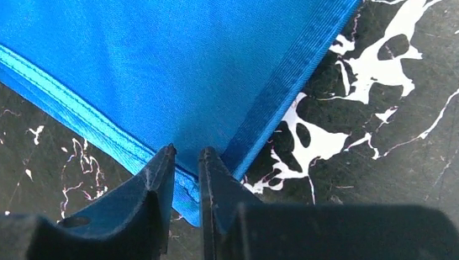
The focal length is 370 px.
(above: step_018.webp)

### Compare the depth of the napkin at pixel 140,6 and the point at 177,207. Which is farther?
the point at 177,207

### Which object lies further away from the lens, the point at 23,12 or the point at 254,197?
the point at 23,12

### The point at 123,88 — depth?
about 15.3 centimetres

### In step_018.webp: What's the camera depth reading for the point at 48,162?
about 20.4 centimetres

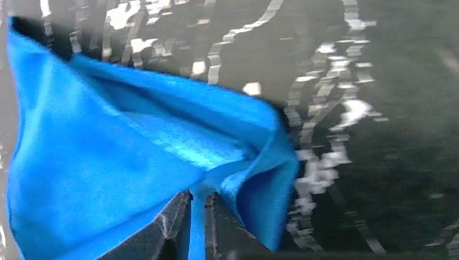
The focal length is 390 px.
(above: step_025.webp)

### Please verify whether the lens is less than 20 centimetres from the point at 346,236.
yes

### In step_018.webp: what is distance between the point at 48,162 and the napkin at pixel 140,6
about 11.9 centimetres

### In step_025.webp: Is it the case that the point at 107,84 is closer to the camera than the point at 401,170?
no

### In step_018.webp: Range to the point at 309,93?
about 13.0 centimetres

